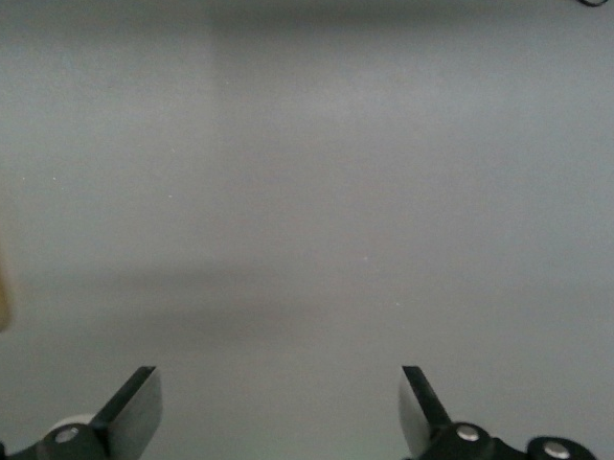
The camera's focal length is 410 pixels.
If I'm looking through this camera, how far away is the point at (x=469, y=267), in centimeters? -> around 60.1 centimeters
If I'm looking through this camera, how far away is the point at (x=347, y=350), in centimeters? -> around 62.2 centimeters
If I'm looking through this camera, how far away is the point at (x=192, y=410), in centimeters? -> around 63.5 centimeters
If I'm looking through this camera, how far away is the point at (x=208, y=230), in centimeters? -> around 58.0 centimeters
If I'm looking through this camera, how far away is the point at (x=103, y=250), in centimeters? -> around 58.1 centimeters
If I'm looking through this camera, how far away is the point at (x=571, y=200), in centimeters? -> around 58.6 centimeters
